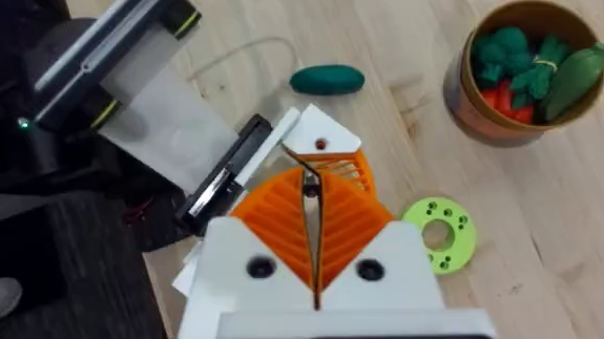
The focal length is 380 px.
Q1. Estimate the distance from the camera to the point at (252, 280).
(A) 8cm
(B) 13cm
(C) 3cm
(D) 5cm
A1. (B) 13cm

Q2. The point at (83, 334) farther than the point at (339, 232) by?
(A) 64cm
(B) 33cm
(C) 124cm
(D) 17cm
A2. (C) 124cm

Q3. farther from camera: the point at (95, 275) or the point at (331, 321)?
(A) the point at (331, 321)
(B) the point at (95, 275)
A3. (B) the point at (95, 275)

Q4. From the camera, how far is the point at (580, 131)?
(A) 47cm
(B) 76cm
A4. (A) 47cm

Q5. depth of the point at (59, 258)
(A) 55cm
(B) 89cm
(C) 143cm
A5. (C) 143cm

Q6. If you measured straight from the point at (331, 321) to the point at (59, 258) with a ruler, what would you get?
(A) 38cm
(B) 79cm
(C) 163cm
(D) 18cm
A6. (C) 163cm

